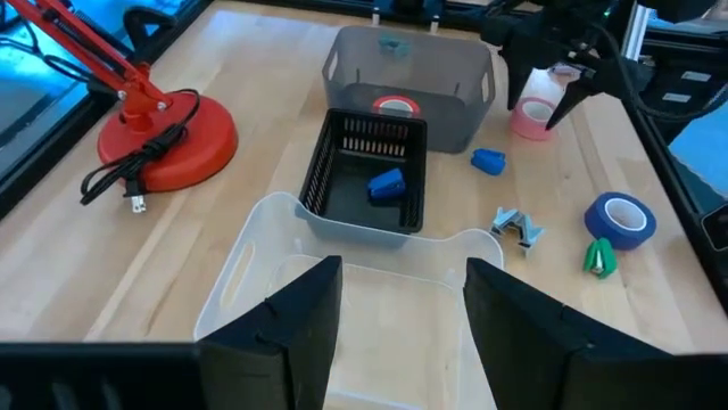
Query: What vertical offset, in the gripper frame, lies between the red tape at (395,105) and the gripper's approach axis? Answer in inches. Format: JSON Use signs: + is down.
Result: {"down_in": -0.8}
Query: How far are the tips of the gripper jaws from the blue block at (386,185)? Answer in inches. Format: JSON
Result: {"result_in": 11.4}
Query: How far forward along the tool axis does the red tape at (395,105) sit relative to the gripper's fingertips? Answer in inches. Format: JSON
Result: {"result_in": 14.8}
